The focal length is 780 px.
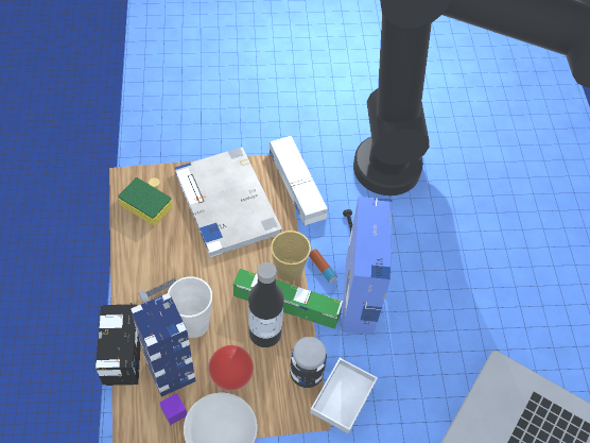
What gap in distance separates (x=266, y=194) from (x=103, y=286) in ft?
2.490

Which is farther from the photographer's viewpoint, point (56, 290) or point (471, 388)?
point (56, 290)

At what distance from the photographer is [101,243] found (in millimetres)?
2218

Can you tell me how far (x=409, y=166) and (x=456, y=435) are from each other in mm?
556

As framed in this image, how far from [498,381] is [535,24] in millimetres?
609

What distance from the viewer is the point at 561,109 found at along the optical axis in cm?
176.0

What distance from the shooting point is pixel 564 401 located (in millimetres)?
1370

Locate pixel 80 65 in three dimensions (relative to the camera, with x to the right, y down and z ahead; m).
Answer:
(-0.719, -0.521, 2.595)

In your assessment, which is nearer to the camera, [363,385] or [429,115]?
[363,385]

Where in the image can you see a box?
(295, 300)

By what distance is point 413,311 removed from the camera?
146.6 centimetres

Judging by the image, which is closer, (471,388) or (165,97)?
(471,388)

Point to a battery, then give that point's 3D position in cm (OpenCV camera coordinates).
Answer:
(323, 266), at (5.3, 8.5, 148.9)

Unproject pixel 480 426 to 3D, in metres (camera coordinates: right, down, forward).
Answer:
(0.317, 0.351, 1.337)

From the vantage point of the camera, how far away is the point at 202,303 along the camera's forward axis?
4.631ft

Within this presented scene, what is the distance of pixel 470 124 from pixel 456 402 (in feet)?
2.113

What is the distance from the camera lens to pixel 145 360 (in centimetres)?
137.0

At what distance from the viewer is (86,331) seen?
2065 mm

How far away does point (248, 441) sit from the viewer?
130.1cm
